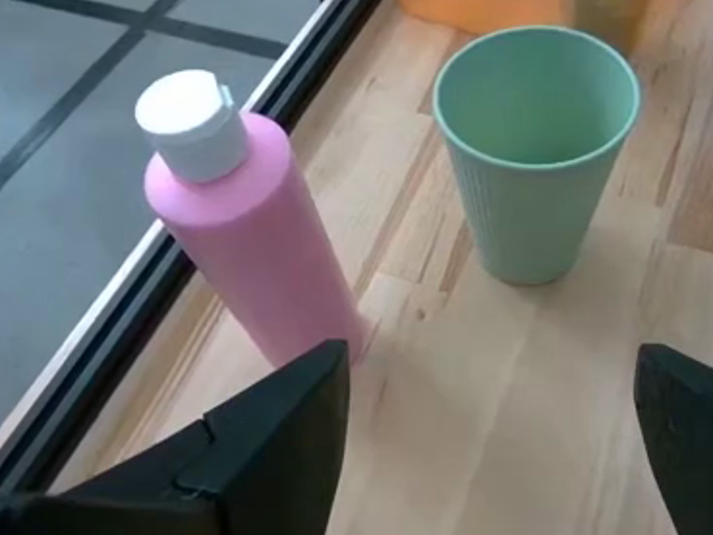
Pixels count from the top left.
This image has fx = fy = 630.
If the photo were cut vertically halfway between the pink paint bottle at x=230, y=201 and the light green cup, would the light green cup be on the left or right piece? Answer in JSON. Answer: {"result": "right"}
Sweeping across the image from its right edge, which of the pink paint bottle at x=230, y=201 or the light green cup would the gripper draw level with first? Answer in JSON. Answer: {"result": "the light green cup"}
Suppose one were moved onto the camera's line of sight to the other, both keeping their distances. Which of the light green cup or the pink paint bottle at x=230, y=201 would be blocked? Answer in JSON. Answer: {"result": "the light green cup"}
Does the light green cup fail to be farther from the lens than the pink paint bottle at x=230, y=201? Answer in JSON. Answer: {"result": "no"}
